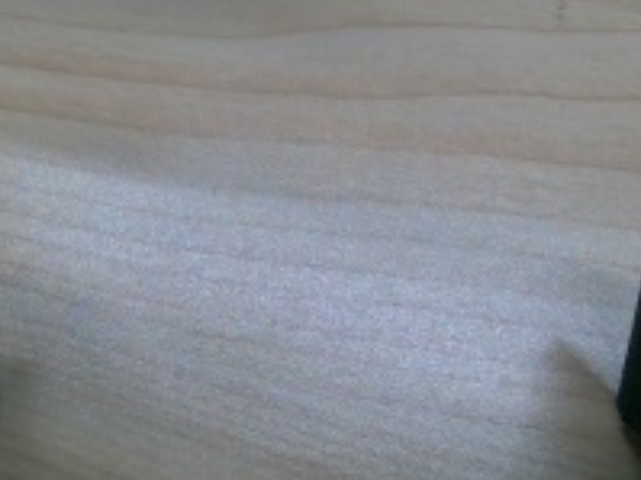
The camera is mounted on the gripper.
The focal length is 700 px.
Looking at this photo, is pixel [285, 172] or pixel [471, 426] farther from where the picture was taken?
Pixel [285, 172]
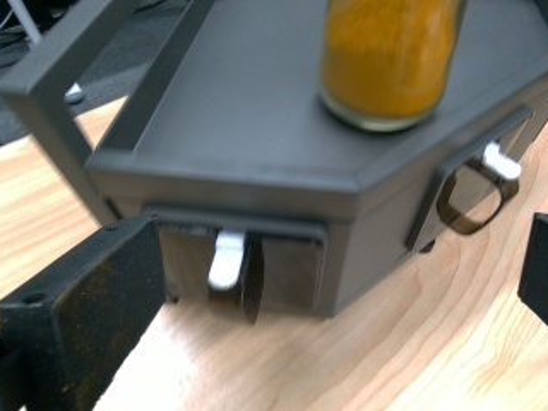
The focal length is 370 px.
Looking at this photo, is pixel [264, 197] or pixel [43, 247] farther from where the picture was taken?
Pixel [43, 247]
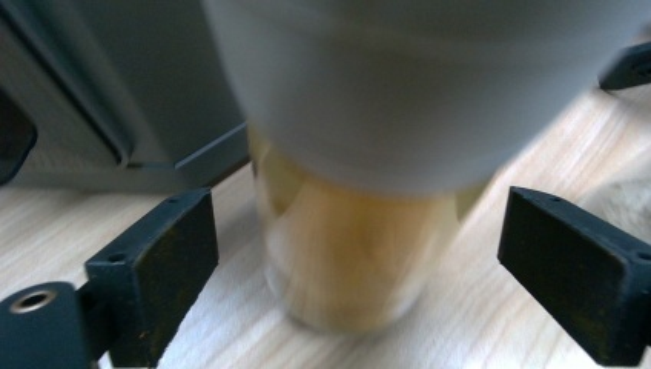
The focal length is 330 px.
Looking at this photo, is pixel [36, 214] or pixel [512, 174] farther from where the picture was taken?
Pixel [512, 174]
